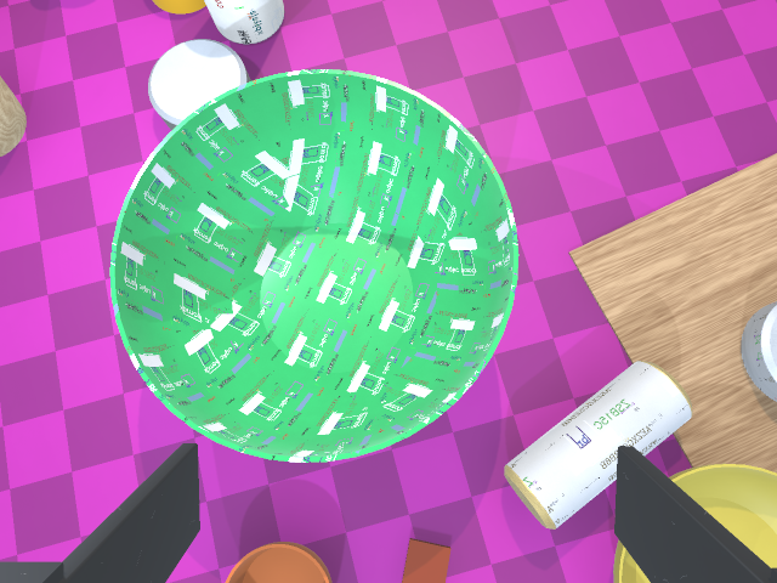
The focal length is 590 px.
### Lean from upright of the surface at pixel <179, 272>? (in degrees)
about 25 deg

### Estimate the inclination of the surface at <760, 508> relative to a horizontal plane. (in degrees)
about 33 deg

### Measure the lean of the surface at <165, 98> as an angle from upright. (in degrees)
about 90 deg

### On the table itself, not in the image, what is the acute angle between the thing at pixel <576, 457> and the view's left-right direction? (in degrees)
about 37 deg

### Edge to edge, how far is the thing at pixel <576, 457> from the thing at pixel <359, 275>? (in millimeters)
about 77 mm

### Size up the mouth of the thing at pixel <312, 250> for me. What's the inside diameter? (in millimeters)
about 246 mm

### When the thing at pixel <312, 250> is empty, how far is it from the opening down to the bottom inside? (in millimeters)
about 124 mm

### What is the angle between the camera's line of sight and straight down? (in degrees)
about 14 deg

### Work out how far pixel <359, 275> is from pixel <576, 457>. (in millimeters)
about 215 mm

